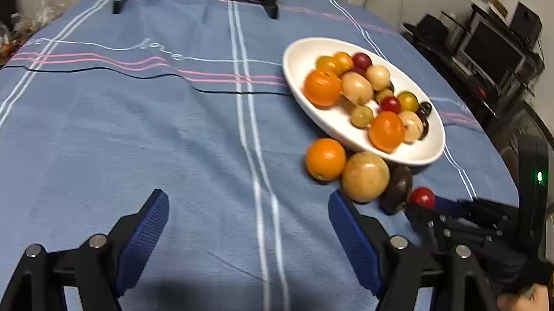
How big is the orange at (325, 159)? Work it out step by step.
Actual size ≈ 3.9 cm
Edges: (325, 138), (325, 181)
Size in the image = 181 − 138 = 43 px
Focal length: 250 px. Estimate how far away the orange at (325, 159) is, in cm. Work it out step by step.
Distance from the camera = focal length × actual size ÷ size in the image = 250 × 3.9 ÷ 43 = 22.7 cm
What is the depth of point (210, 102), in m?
0.269
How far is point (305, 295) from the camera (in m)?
0.143
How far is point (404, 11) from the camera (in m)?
1.150
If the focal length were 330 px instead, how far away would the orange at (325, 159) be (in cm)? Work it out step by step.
Distance from the camera = focal length × actual size ÷ size in the image = 330 × 3.9 ÷ 43 = 29.9 cm
